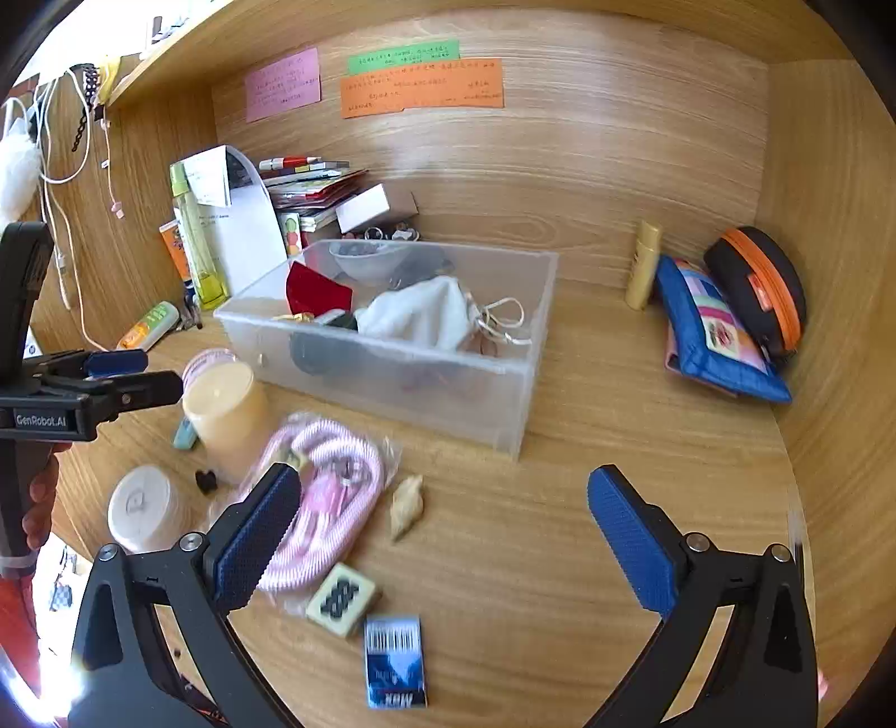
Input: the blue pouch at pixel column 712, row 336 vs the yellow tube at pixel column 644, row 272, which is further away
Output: the yellow tube
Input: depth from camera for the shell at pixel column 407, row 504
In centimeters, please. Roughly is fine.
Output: ~18cm
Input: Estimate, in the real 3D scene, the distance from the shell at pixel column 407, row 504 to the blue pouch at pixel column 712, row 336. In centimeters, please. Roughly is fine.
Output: ~26cm
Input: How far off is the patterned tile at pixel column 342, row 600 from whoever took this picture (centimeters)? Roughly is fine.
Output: ~14cm
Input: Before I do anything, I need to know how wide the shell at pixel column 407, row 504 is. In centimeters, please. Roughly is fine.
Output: ~2cm
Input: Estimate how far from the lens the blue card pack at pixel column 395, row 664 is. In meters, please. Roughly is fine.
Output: ~0.12m
